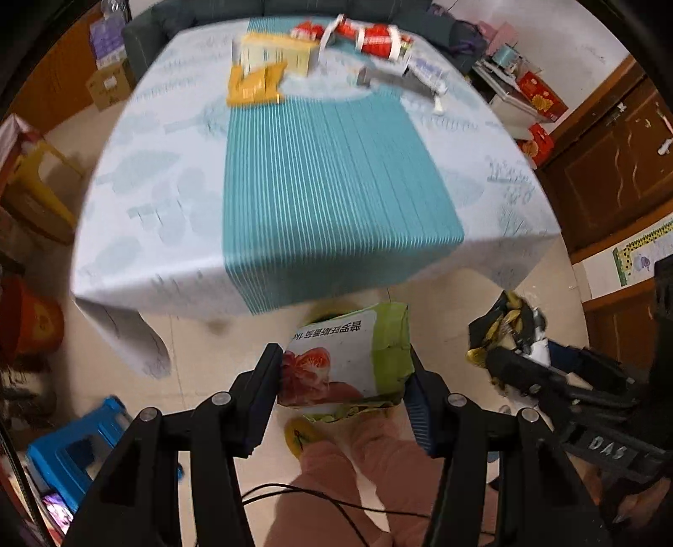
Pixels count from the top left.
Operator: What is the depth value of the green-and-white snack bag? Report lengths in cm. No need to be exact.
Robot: Roughly 10 centimeters
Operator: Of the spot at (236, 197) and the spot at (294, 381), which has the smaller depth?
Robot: The spot at (294, 381)
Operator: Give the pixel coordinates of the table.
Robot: (168, 261)
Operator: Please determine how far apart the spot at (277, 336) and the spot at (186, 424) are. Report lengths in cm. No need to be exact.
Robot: Roughly 77 centimeters
